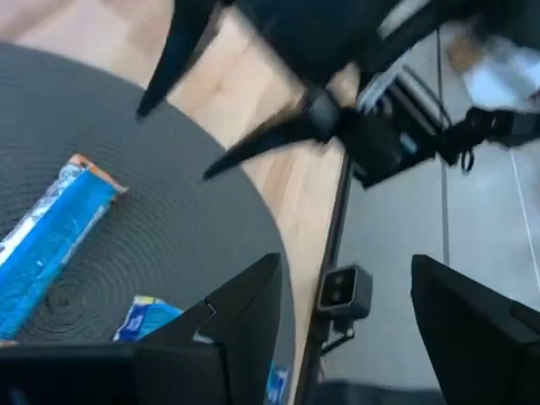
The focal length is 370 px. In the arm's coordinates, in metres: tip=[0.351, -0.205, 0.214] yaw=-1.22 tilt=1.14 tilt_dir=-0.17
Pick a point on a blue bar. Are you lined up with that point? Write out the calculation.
Blue bar: at (35, 253)
Where the gripper would land if it went straight down: (95, 353)
Offset right in the image ≈ -0.052 m
Offset up in the image ≈ 0.045 m
Image right, in the arm's axes = (cos(yaw), sin(yaw)) = (cos(-1.22), sin(-1.22)) = (0.344, -0.939)
Image up, in the arm's axes = (-sin(yaw), cos(yaw)) = (0.939, 0.344)
Move = offset right · image right + offset up · image up = -0.052 · (0.344, -0.939) + 0.045 · (0.939, 0.344) = (0.024, 0.064) m
Goal = tip + move = (0.351, -0.205) + (0.024, 0.064) = (0.375, -0.141) m
Length of the move = √(0.024² + 0.064²) = 0.068 m
Lined up (within 0.02 m)? 0.068 ≥ 0.02, so no
